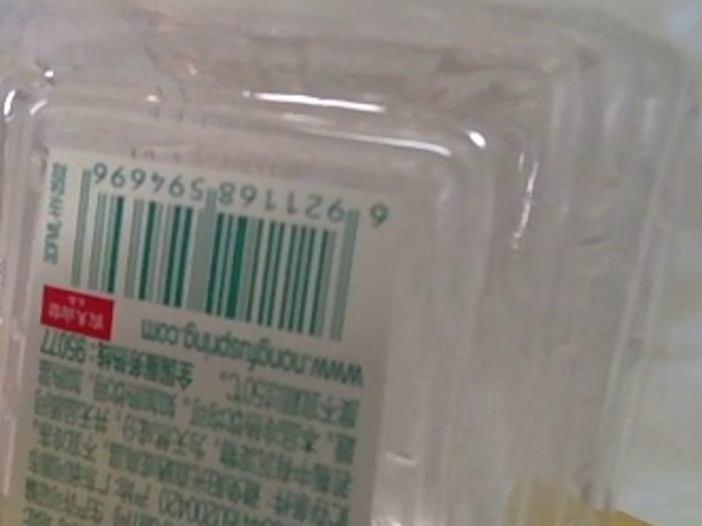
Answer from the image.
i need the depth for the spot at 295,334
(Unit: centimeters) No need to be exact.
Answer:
Around 7 cm.
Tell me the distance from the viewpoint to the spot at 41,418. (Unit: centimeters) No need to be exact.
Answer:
About 7 cm from the camera.
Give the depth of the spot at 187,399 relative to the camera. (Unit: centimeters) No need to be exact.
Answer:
The depth is 7 cm.
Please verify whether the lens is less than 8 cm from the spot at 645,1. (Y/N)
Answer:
N
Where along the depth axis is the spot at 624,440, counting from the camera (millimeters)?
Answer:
Its depth is about 183 mm.
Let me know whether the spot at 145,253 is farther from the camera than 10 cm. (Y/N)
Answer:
N
